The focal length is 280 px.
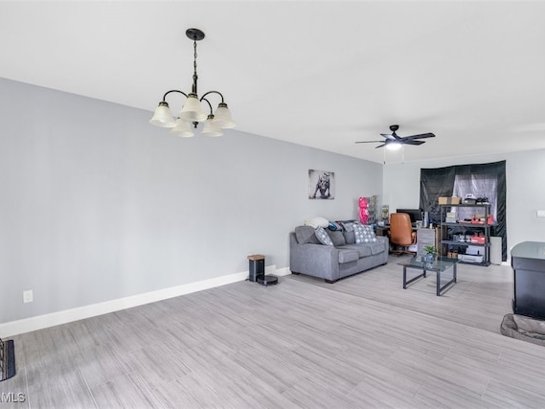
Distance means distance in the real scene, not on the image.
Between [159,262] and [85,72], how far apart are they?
2.24 meters

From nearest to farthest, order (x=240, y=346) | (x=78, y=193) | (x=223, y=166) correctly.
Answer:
(x=240, y=346) < (x=78, y=193) < (x=223, y=166)

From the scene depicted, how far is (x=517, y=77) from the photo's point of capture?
8.20 ft

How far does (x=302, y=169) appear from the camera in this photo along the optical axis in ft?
18.0

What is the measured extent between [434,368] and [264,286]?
2.44 m

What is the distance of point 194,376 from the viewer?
2021mm

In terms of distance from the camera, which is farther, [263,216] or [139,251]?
[263,216]

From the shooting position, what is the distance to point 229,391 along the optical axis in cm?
188

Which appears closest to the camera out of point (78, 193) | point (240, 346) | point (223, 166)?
point (240, 346)

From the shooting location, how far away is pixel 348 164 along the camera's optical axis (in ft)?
21.9

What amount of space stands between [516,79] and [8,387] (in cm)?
473

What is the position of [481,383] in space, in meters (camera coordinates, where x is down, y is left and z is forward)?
(1.26, -1.47, 1.99)

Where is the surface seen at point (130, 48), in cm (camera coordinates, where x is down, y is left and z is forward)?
(-117, 106, 205)

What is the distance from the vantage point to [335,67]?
7.78 ft

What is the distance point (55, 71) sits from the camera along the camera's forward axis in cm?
242

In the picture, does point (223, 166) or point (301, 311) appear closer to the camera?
point (301, 311)

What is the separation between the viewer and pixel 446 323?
2.99 meters

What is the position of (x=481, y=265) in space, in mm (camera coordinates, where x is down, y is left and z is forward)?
(1279, -4353, 5906)

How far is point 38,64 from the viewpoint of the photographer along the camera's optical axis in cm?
230

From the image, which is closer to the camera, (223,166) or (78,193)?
(78,193)

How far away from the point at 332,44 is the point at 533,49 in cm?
147

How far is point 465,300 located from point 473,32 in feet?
10.9

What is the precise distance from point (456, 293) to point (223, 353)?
11.5ft
